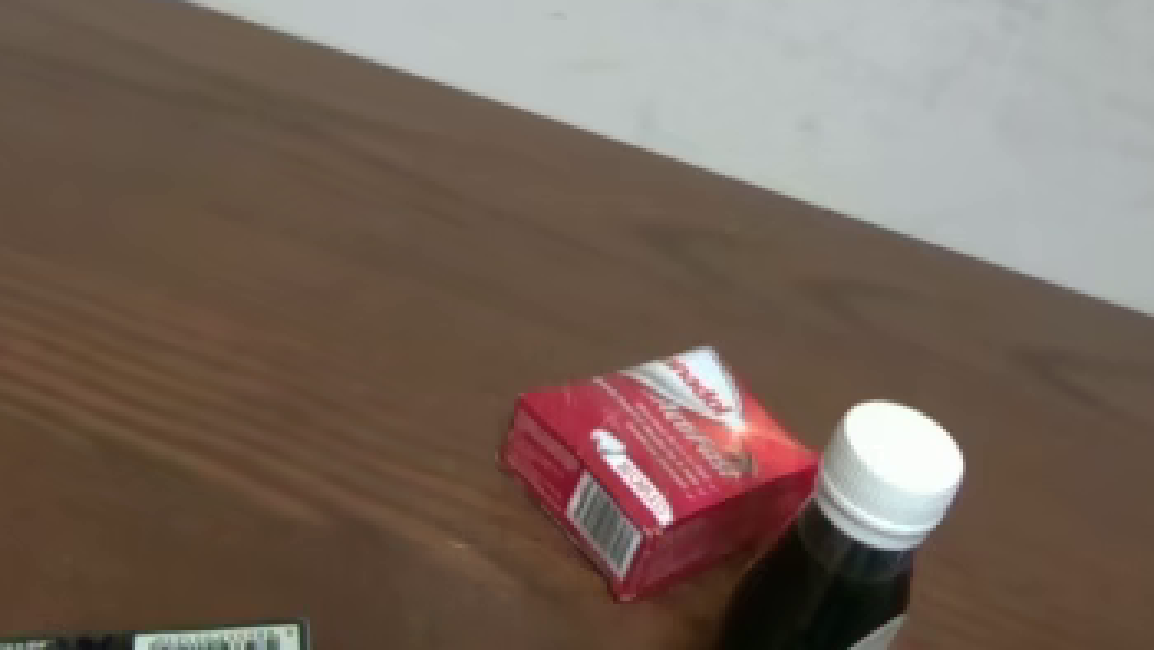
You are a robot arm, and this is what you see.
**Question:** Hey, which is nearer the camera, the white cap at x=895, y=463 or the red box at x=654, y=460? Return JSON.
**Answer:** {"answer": "white cap"}

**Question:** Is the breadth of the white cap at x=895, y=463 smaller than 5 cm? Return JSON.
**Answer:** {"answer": true}

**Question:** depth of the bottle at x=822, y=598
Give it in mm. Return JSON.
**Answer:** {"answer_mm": 254}

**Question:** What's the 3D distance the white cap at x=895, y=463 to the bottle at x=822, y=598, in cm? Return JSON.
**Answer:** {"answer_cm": 3.9}

